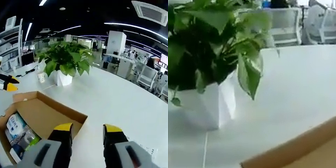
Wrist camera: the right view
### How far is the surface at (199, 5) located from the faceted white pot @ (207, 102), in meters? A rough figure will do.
~0.20 metres

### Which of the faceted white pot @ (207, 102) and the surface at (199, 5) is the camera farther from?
The faceted white pot @ (207, 102) is further.

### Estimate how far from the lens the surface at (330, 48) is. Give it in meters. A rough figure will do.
That's 0.84 metres.

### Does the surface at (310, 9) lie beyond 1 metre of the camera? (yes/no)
yes

